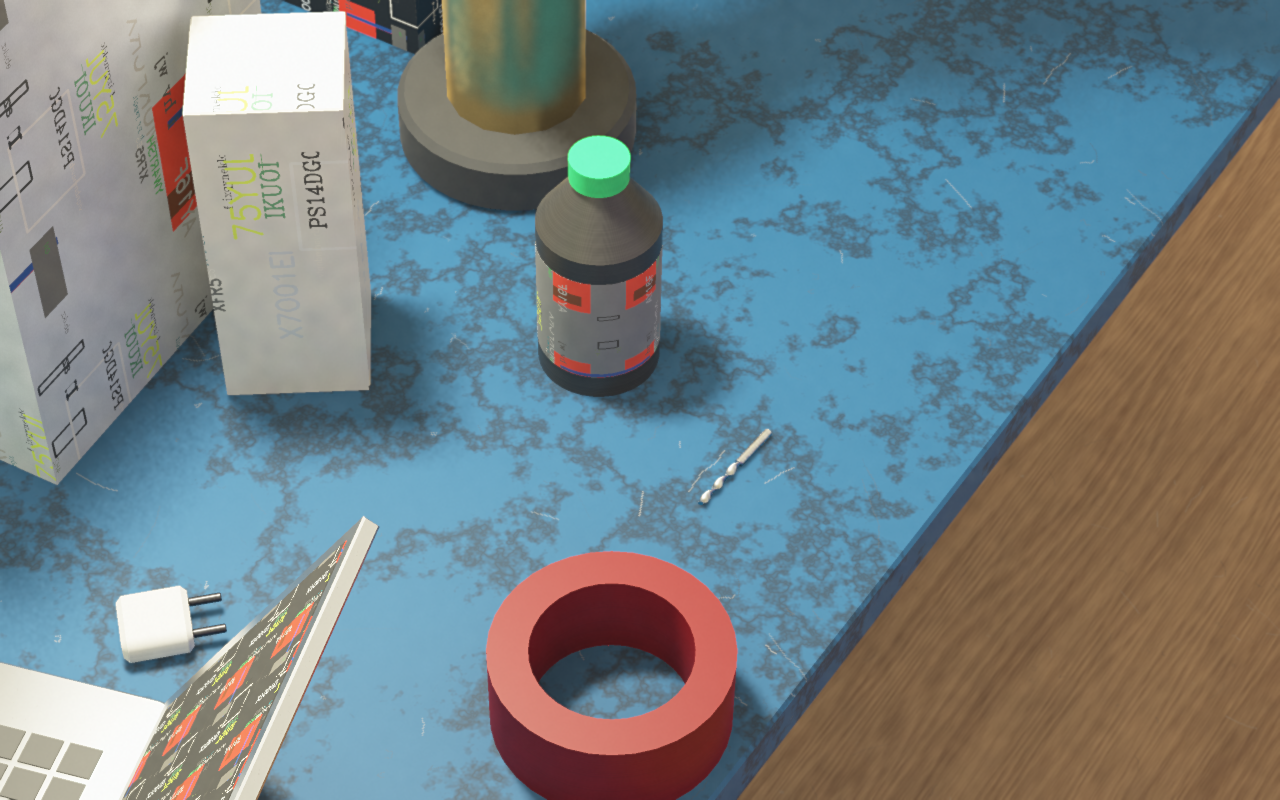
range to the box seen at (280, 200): 1.24 metres
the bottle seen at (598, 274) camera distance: 1.27 metres
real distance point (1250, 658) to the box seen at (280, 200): 1.09 metres
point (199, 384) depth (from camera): 1.34 metres
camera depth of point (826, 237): 1.42 metres
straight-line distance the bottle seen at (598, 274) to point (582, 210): 0.03 metres
